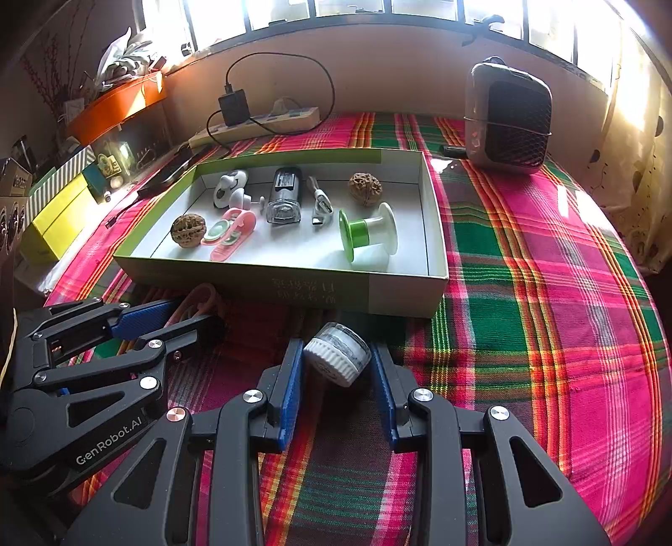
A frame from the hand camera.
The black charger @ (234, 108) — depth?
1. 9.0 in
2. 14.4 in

2

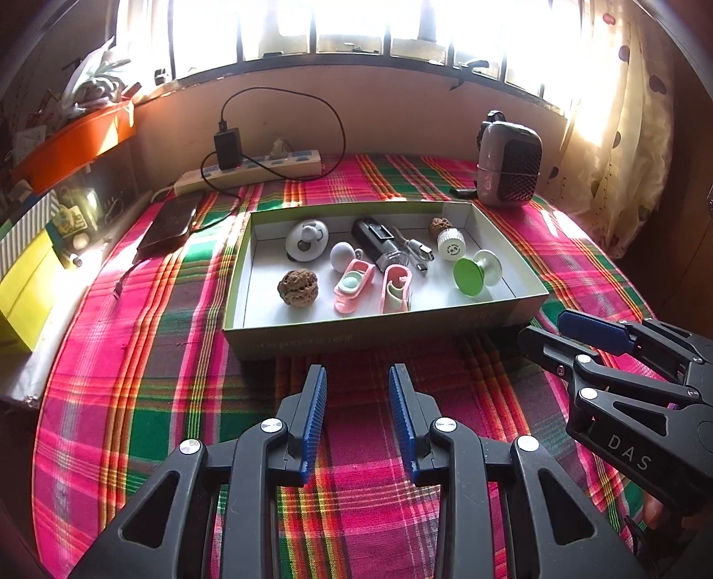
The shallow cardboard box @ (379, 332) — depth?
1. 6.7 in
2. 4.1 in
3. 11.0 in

1

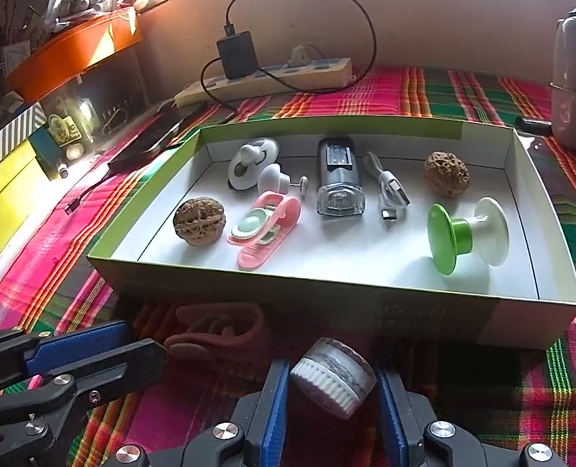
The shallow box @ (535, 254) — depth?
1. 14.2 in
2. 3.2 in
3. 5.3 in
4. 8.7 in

3

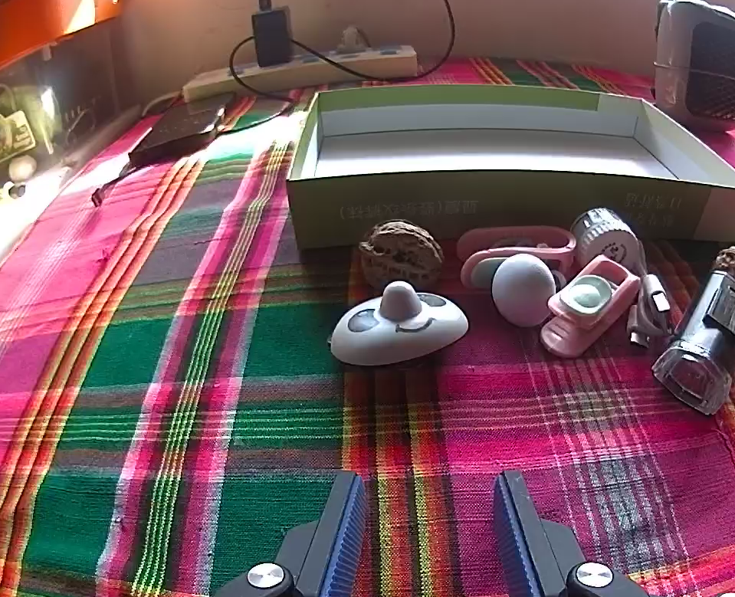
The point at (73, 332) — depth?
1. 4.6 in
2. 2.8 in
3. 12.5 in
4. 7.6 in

4

